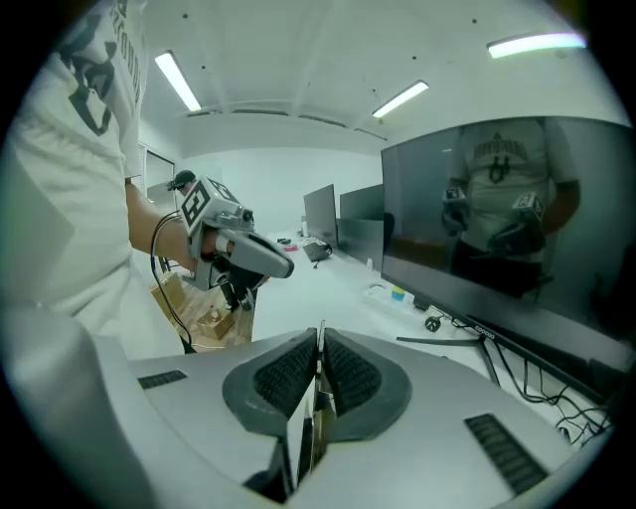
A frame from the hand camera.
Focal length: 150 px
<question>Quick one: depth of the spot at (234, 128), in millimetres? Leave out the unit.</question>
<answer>2392</answer>
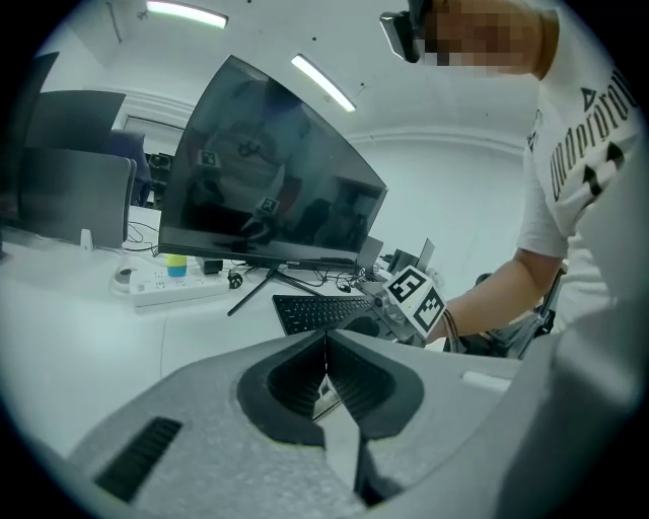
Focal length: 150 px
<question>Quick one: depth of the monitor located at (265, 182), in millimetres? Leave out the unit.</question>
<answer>275</answer>
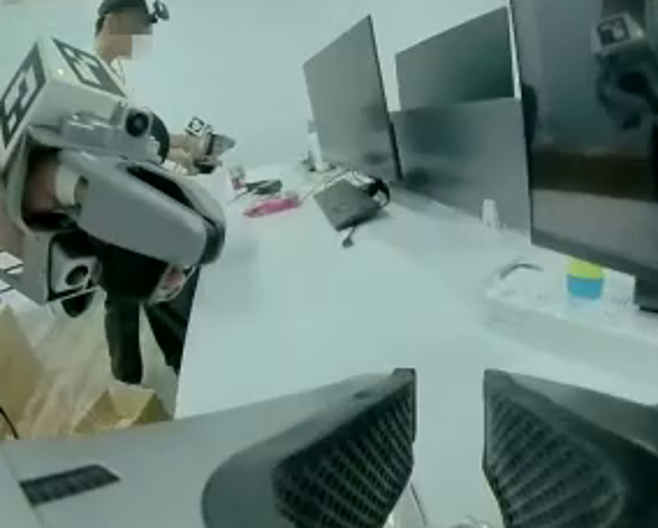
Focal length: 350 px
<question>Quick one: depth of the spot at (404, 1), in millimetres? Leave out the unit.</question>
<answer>2795</answer>
